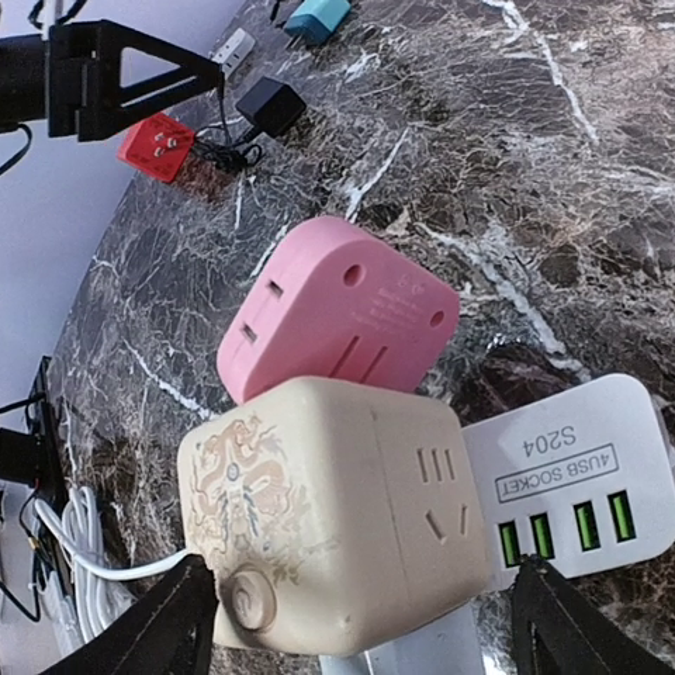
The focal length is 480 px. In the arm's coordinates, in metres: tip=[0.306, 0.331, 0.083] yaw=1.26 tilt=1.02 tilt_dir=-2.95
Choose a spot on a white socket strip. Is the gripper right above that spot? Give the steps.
White socket strip: pixel (574, 478)
Spot straight below the gripper: (365, 583)
Offset right in the image ~ 0.035 m
Offset up in the image ~ 0.022 m
Image right, in the arm's axes = (cos(yaw), sin(yaw)) = (cos(1.26), sin(1.26)) = (0.306, 0.952)
Image up, in the arm's axes = (-sin(yaw), cos(yaw)) = (-0.952, 0.306)
Move = offset right * image right + offset up * image up = 0.035 * (0.306, 0.952) + 0.022 * (-0.952, 0.306) = (-0.010, 0.040) m
Goal = tip + move = (0.306, 0.331) + (-0.010, 0.040) = (0.296, 0.371) m
Distance to move = sqrt((-0.010)**2 + 0.040**2) = 0.041 m
Lined up (within 0.02 m)? 0.041 >= 0.02, so no
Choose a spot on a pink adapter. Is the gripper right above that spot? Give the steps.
Pink adapter: pixel (338, 312)
Spot straight below the gripper: (365, 583)
Offset right in the image ~ -0.005 m
Offset up in the image ~ 0.062 m
Image right, in the arm's axes = (cos(yaw), sin(yaw)) = (cos(1.26), sin(1.26)) = (0.306, 0.952)
Image up, in the arm's axes = (-sin(yaw), cos(yaw)) = (-0.952, 0.306)
Move = offset right * image right + offset up * image up = -0.005 * (0.306, 0.952) + 0.062 * (-0.952, 0.306) = (-0.061, 0.014) m
Goal = tip + move = (0.306, 0.331) + (-0.061, 0.014) = (0.245, 0.345) m
Distance to move = sqrt((-0.061)**2 + 0.014**2) = 0.063 m
Lined up (within 0.02 m)? 0.063 >= 0.02, so no
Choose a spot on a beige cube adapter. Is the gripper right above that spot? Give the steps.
Beige cube adapter: pixel (333, 513)
Spot straight below the gripper: (365, 583)
Offset right in the image ~ 0.007 m (measured in the arm's xy plane; from this camera angle, the point appears left of the landing spot)
Offset up in the image ~ 0.015 m
Image right, in the arm's axes = (cos(yaw), sin(yaw)) = (cos(1.26), sin(1.26)) = (0.306, 0.952)
Image up, in the arm's axes = (-sin(yaw), cos(yaw)) = (-0.952, 0.306)
Move = offset right * image right + offset up * image up = 0.007 * (0.306, 0.952) + 0.015 * (-0.952, 0.306) = (-0.012, 0.011) m
Goal = tip + move = (0.306, 0.331) + (-0.012, 0.011) = (0.294, 0.342) m
Distance to move = sqrt((-0.012)**2 + 0.011**2) = 0.016 m
Lined up (within 0.02 m)? 0.016 < 0.02, so yes
